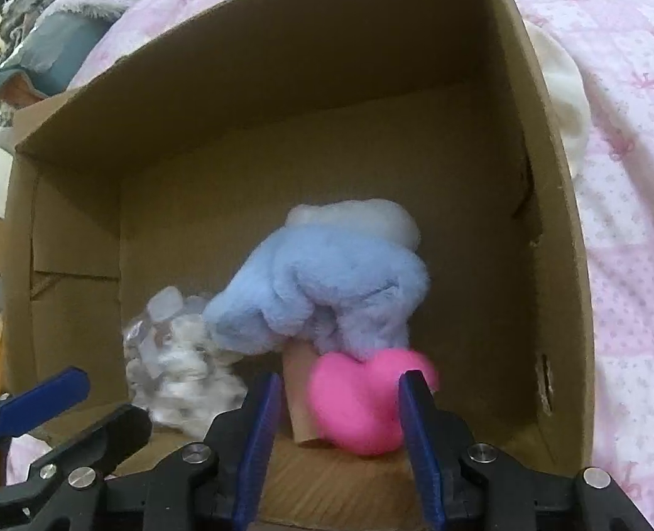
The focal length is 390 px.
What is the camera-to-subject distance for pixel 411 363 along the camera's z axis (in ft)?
0.465

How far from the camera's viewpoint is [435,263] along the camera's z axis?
18.4cm

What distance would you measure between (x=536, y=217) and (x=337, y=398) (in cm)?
9.9

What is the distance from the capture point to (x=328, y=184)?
21.0cm

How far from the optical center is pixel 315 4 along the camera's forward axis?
12.5 centimetres

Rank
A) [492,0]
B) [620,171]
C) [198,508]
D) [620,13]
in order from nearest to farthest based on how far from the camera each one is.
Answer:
[198,508] < [492,0] < [620,171] < [620,13]

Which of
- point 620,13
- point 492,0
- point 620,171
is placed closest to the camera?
point 492,0

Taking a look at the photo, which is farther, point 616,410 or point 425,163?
point 425,163

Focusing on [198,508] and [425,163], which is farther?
[425,163]

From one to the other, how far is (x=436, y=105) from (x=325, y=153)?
0.222 ft

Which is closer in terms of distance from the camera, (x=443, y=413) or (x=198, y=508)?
(x=198, y=508)

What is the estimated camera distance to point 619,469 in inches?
4.57

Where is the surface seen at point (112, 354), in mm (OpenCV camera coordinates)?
(-161, 65, 252)

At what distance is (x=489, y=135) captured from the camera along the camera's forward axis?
177 millimetres

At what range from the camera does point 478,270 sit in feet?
0.576

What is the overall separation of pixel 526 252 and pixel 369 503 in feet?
0.383

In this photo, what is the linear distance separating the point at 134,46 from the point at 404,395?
0.583 metres

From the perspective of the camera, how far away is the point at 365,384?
142 millimetres

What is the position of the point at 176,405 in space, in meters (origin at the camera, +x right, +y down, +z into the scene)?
(-0.078, 0.071, 0.180)

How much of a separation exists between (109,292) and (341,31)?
238 millimetres

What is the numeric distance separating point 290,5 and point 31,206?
0.673 feet

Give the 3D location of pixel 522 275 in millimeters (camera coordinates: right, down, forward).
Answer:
(90, 4, 163)

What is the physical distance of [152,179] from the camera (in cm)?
26.5
